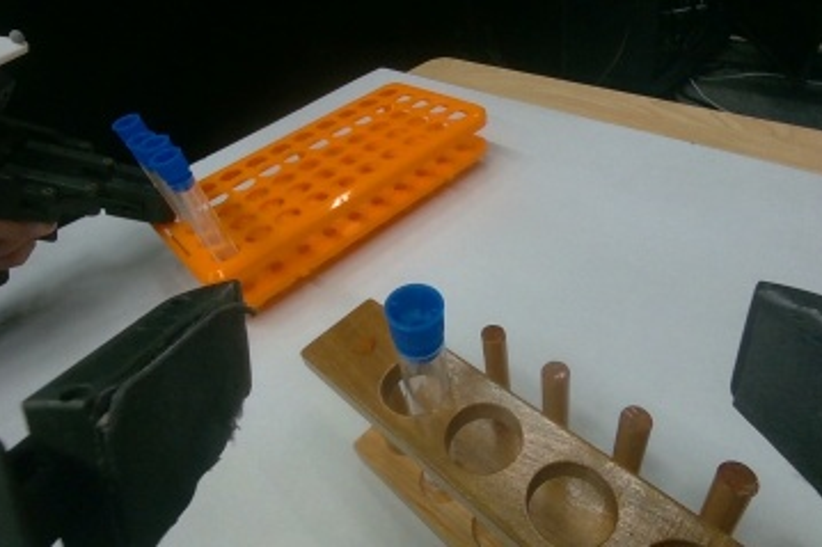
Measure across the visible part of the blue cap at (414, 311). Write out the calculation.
Actual size ≈ 2.1 cm
Edge pixels: (414, 284), (414, 360)
Size in the image = 360 - 284 = 76 px
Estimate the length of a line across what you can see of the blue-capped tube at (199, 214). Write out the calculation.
Actual size ≈ 7.0 cm
Edge pixels: (160, 149), (225, 256)
Size in the image = √((225 - 160)² + (256 - 149)²) = 125 px
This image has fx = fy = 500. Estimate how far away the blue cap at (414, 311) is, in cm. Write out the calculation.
Depth = focal length · actual size / size in the image = 500 · 2.1 / 76 = 13.8 cm
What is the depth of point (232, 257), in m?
0.302
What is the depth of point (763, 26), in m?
1.595
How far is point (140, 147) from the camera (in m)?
0.266
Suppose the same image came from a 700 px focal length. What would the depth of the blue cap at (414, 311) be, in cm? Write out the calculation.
Depth = focal length · actual size / size in the image = 700 · 2.1 / 76 = 19.3 cm
